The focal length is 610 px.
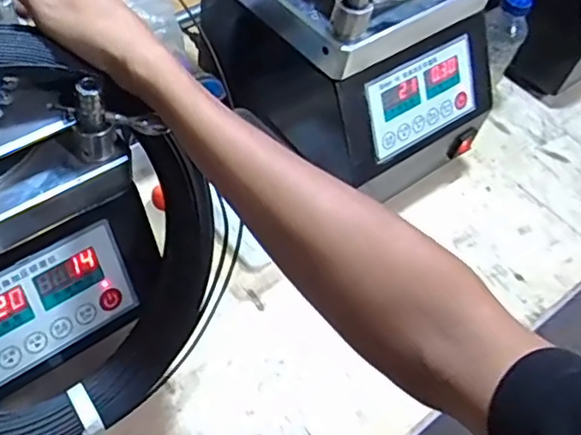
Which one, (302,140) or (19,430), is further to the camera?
(302,140)

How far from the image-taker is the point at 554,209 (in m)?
0.813

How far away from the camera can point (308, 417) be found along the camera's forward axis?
0.608 metres

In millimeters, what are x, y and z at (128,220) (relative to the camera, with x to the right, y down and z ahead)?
(-133, 2, 485)

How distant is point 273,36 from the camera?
0.630 meters

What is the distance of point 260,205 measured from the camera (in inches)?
14.65

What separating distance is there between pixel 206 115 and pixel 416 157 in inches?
18.24

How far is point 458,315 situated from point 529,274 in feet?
1.415

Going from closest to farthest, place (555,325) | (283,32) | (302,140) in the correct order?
(283,32), (302,140), (555,325)

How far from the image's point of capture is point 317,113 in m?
0.638

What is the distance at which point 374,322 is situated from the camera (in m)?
0.366

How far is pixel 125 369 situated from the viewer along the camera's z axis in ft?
1.588

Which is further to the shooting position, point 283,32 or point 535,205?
point 535,205

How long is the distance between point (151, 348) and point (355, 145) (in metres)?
0.283

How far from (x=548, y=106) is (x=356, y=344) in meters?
0.662

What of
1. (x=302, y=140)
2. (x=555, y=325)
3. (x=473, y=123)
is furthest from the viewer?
(x=555, y=325)

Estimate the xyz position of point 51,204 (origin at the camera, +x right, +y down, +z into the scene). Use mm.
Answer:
(-177, -10, 431)

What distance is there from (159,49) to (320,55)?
9.37 inches

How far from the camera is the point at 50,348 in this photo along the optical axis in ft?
1.548

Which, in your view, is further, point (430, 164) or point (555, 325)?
point (555, 325)

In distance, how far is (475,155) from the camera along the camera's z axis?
84.4 centimetres

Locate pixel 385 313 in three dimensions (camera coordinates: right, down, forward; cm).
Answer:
(4.9, 5.2, 35.9)

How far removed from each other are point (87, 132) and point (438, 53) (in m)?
0.405
